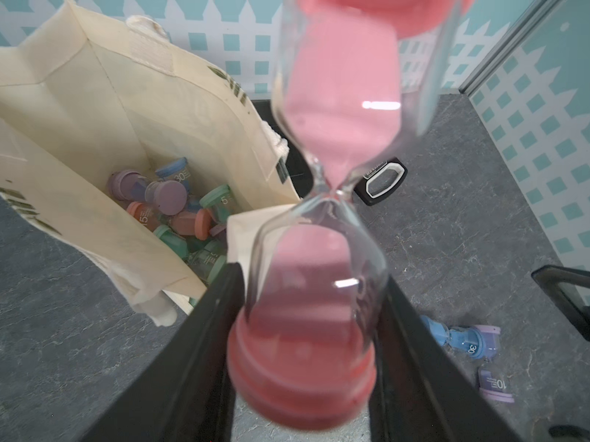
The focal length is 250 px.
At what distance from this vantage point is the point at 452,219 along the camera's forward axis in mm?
575

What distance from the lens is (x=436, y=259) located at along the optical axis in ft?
1.690

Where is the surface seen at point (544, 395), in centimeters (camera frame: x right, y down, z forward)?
(41.9, 27.4, 42.3)

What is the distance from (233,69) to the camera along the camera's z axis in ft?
1.585

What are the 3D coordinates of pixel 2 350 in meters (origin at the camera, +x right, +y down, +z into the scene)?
(-0.386, 0.159, 0.329)

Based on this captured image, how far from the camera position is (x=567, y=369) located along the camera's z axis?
454 millimetres

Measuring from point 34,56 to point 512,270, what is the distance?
80.8cm

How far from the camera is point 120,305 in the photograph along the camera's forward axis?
37.9 cm

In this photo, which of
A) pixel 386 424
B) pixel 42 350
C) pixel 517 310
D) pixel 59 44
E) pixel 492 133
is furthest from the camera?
pixel 492 133

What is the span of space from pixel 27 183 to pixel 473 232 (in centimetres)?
71.6

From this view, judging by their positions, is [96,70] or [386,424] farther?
[96,70]

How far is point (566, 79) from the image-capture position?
0.522 metres

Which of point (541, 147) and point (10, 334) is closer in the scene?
point (10, 334)

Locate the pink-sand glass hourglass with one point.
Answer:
(339, 115)

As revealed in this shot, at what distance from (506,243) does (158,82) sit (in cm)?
73.3

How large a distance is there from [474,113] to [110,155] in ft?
2.866

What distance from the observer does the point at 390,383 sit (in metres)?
0.069

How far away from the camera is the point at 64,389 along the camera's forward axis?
0.321 m
